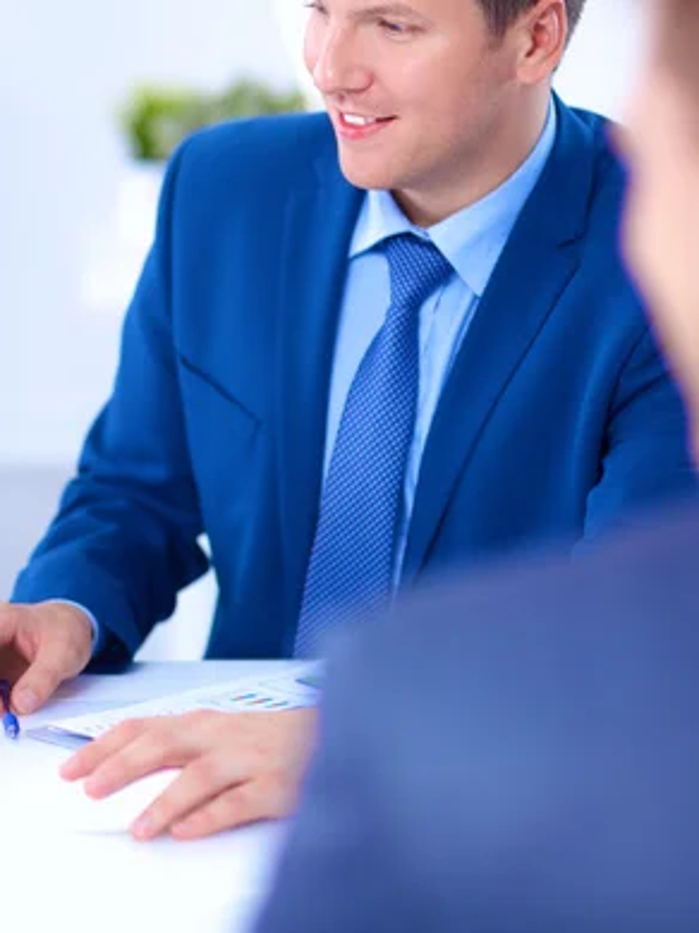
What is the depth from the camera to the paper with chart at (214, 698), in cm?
129.8
